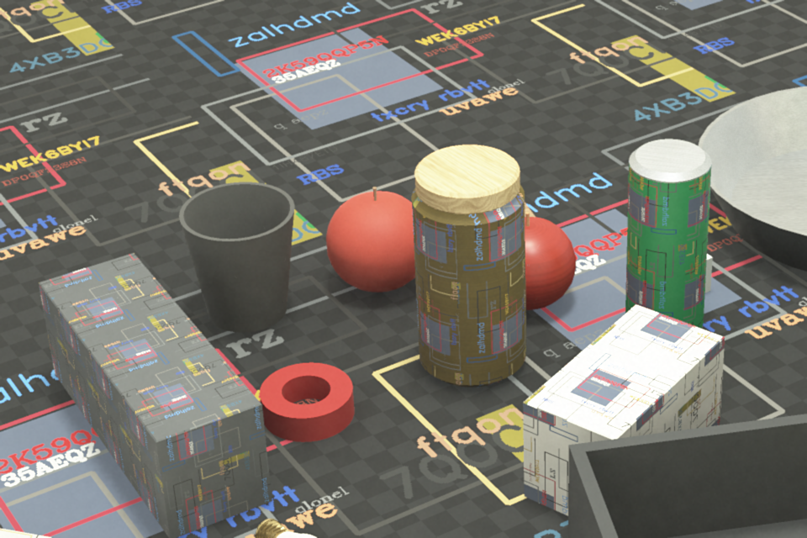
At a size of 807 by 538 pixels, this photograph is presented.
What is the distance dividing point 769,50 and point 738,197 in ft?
0.869

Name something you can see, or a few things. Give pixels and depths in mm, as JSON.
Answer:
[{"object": "can", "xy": [668, 229], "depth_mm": 1196}]

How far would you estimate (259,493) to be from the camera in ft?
3.675

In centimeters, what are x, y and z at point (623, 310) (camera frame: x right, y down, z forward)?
(15.3, 2.9, 128.7)

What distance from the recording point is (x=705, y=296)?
129.7 cm

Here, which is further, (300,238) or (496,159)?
(300,238)

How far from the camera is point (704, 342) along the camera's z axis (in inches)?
44.29

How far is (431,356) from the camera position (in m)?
1.214

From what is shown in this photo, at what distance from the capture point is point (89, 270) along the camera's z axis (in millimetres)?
1222

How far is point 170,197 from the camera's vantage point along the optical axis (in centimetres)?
144.8

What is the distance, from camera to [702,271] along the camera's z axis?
1.227m

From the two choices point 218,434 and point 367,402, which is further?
point 367,402

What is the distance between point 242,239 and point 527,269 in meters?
0.194

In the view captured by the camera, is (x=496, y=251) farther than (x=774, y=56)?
No

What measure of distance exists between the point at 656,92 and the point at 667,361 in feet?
1.633

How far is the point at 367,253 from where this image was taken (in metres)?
1.279

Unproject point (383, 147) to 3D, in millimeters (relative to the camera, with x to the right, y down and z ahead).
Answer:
(-16, -99, 1501)

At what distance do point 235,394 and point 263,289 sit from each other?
17.8 centimetres
